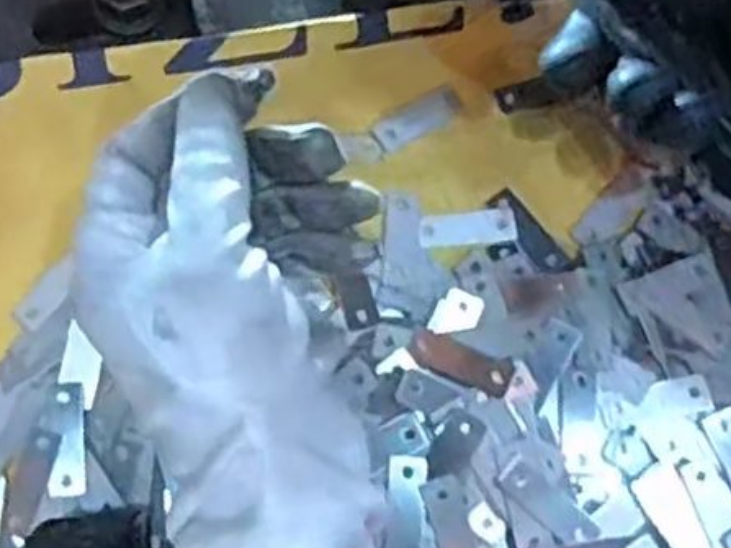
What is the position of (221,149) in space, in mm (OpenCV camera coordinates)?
(-38, -33, 275)

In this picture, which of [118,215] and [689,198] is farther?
[689,198]

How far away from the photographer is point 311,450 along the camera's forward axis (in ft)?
0.858

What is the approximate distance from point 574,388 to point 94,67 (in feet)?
0.644

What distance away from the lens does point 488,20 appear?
38.4 centimetres

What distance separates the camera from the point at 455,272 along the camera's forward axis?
362mm

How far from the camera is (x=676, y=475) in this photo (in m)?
0.348

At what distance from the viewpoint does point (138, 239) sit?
27.9 centimetres

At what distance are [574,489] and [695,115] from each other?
0.125 meters

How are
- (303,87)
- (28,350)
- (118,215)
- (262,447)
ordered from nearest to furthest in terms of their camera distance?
(262,447), (118,215), (28,350), (303,87)

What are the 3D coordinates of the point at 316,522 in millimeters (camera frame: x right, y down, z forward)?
(-12, 61, 258)

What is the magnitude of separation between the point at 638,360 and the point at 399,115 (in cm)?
11.8

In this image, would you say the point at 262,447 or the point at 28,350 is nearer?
the point at 262,447

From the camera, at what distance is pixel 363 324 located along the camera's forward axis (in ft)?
1.159

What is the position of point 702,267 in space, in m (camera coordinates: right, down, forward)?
(0.114, -0.003, 0.366)

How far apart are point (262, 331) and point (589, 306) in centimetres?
14.4

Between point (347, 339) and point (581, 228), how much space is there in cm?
9.3

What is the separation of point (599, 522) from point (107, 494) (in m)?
0.157

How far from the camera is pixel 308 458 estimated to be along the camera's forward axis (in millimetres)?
260

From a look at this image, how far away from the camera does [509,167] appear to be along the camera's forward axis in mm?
381

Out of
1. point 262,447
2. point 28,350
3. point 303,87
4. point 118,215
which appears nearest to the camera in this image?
point 262,447

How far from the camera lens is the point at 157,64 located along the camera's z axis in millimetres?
358

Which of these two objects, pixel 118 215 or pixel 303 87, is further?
pixel 303 87
